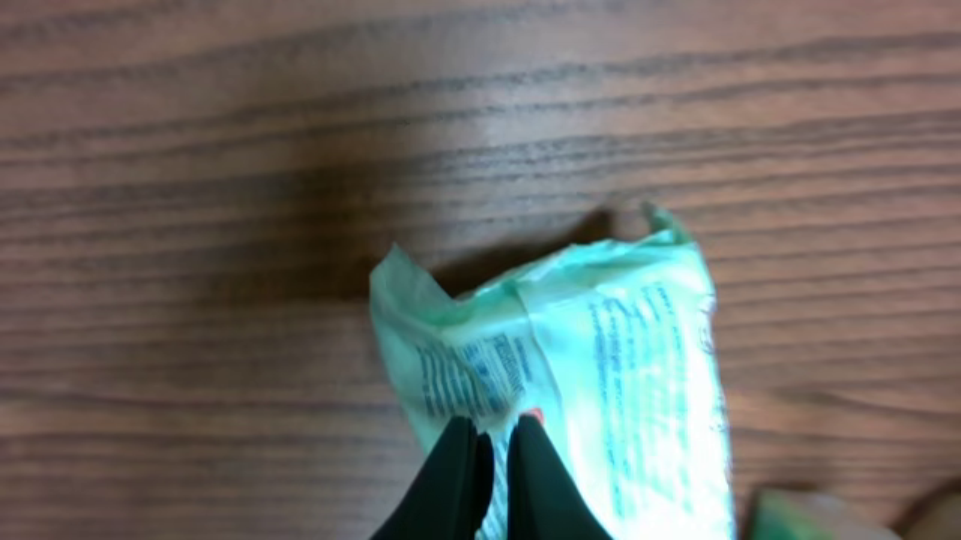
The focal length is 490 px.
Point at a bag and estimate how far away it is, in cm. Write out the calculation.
Position in the image: (572, 345)
Edge pixels: (401, 401), (715, 371)
Size in the image = sqrt((715 - 401)**2 + (401 - 371)**2) = 315 px
Actual size ~ 7.1 cm
Depth = focal length * actual size / size in the image = 490 * 7.1 / 315 = 11.0 cm
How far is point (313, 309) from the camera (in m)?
0.123
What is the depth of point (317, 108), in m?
0.115
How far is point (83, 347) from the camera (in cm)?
11.6
